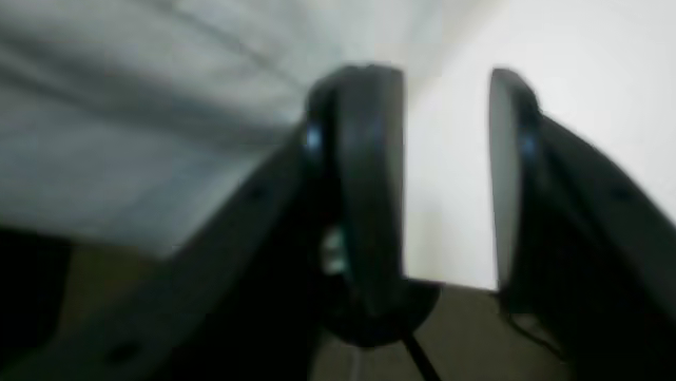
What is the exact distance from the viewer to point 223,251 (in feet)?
0.251

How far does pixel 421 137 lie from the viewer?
161 millimetres

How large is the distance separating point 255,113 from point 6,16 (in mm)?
55

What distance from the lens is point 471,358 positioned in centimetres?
110.2

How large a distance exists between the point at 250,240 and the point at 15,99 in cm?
9.1

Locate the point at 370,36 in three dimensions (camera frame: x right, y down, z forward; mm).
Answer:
(9, -40, 150)

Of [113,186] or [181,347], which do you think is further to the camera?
[113,186]

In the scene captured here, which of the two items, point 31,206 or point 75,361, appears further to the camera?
point 31,206

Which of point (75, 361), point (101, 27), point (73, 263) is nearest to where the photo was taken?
point (75, 361)

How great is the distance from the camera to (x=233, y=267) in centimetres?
7.3

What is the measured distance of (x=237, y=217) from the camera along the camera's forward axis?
84 millimetres

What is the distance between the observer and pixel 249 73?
148 millimetres

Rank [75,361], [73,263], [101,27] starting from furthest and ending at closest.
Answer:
[73,263] → [101,27] → [75,361]

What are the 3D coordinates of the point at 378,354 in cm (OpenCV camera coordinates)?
(7.8, 29.4, 106.8)

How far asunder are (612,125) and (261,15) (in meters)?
0.110

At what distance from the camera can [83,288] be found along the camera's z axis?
92.3 cm

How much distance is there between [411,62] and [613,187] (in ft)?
0.284

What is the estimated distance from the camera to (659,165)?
0.176m

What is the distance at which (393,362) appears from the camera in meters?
1.078

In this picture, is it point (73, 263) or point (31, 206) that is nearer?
point (31, 206)

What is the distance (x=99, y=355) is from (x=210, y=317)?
10 mm

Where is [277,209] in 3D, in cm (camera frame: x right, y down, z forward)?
(-0.8, 0.3, 8.4)
